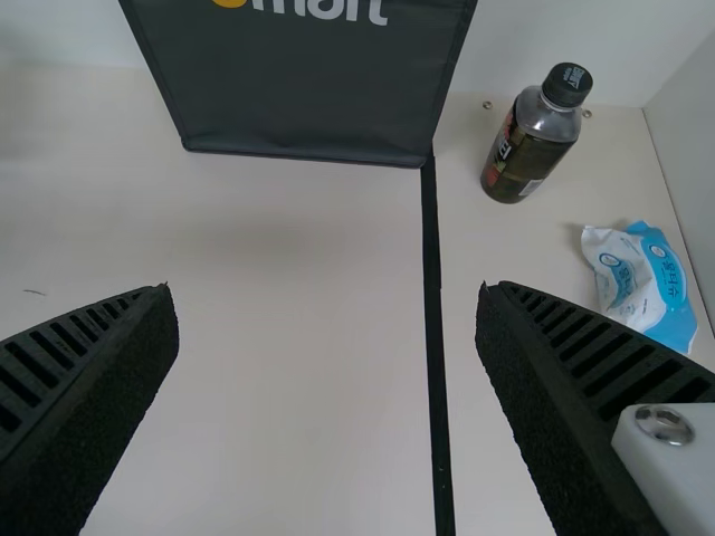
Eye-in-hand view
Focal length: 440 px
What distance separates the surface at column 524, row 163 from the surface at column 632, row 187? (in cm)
Roughly 20.4 cm.

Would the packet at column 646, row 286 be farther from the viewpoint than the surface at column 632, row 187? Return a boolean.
False

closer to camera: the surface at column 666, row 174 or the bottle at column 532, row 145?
The bottle at column 532, row 145 is closer.

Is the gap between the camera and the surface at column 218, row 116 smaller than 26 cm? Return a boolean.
False

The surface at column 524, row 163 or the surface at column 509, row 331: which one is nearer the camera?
Closer: the surface at column 509, row 331

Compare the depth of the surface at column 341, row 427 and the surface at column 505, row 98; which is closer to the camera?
The surface at column 341, row 427 is closest.

